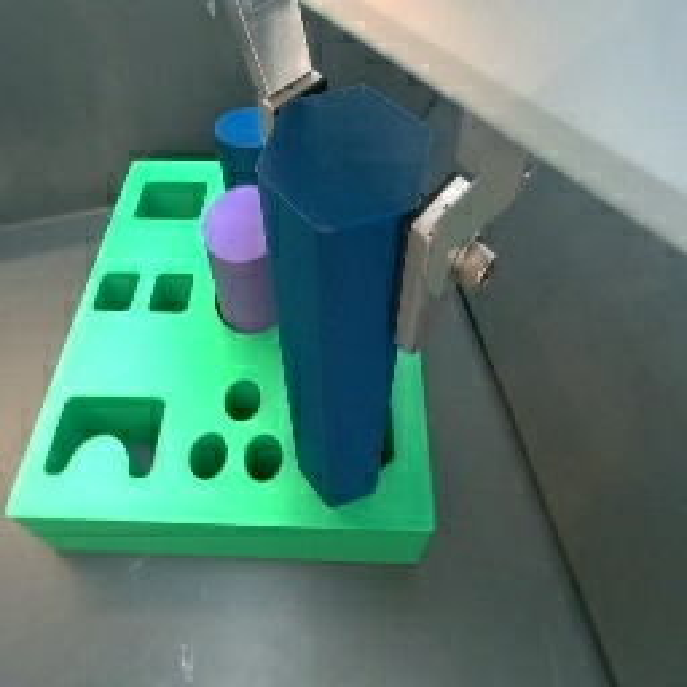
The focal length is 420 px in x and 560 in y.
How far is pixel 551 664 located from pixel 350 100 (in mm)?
250

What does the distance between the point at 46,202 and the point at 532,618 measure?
18.47 inches

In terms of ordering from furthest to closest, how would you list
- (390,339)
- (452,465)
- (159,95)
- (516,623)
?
(159,95)
(452,465)
(516,623)
(390,339)

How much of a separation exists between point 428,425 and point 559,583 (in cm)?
10.8

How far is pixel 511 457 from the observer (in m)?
0.29

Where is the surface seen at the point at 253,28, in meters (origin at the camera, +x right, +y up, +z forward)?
(-0.026, 0.074, 0.129)

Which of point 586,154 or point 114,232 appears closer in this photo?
point 586,154

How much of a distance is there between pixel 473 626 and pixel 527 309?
0.548 feet

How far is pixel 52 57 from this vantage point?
334mm

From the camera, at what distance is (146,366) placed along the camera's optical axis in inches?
10.36

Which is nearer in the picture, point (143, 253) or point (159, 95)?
point (143, 253)

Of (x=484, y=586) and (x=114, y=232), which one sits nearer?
(x=484, y=586)

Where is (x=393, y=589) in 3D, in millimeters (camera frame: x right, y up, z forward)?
(35, -112, 254)

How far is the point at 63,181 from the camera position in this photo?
0.38m

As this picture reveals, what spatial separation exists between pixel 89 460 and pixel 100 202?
0.793 ft

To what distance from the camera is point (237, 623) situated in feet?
0.80

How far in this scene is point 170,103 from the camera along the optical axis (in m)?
0.37

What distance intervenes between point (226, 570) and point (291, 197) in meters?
0.20

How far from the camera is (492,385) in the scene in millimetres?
318

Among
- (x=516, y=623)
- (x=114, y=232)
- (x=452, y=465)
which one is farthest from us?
(x=114, y=232)

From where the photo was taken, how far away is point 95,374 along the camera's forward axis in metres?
0.26

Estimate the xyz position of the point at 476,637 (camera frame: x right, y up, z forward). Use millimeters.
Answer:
(82, -128, 242)

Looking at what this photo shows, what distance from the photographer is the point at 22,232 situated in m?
0.39
